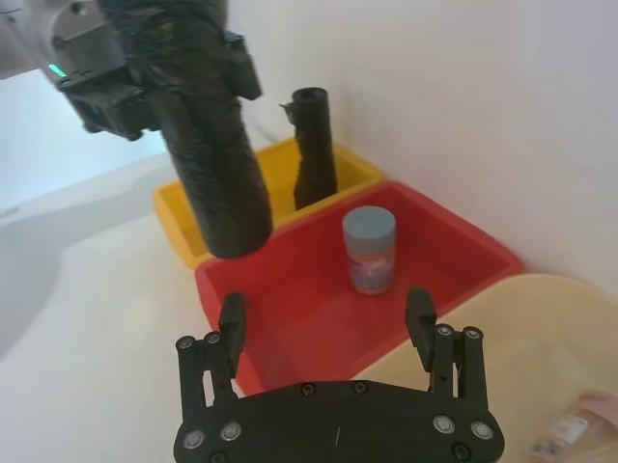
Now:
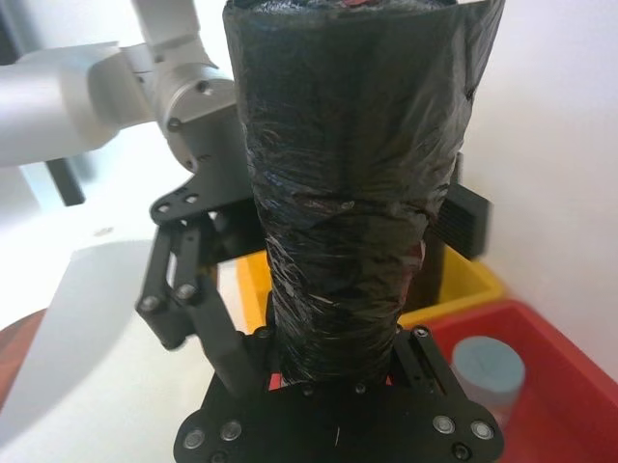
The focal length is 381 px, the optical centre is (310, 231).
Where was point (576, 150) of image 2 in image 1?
[405, 42]
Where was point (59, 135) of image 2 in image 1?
out of view
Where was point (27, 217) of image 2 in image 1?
out of view
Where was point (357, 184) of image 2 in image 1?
moved
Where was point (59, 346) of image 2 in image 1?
out of view
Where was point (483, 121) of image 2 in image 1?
[341, 35]
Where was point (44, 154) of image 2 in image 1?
out of view
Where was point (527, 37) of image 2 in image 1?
out of view
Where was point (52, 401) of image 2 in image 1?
out of view
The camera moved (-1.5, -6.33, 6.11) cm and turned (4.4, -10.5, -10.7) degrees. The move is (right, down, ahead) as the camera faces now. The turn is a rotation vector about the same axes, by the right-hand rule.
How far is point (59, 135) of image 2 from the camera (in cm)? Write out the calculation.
Match in image 1: out of view, so can't triangulate
Depth: about 27.8 cm
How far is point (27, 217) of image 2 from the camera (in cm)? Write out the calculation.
Match in image 1: out of view, so can't triangulate
Depth: about 87.9 cm
